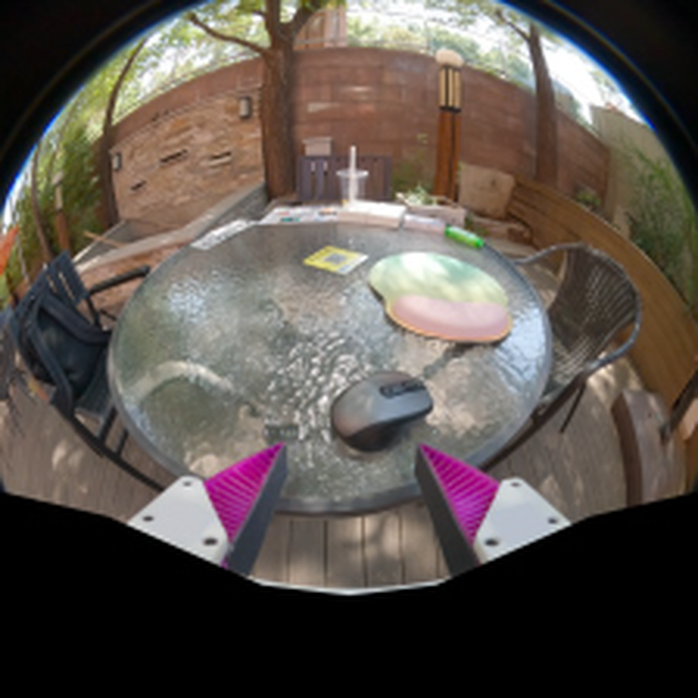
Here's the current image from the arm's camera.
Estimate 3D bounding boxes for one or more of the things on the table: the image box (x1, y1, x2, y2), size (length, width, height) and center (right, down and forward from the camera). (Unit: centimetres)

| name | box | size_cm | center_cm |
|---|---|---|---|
| black computer mouse | [330, 371, 433, 452] | [8.7, 5.1, 3.4] | [2.8, 5.2, 22.8] |

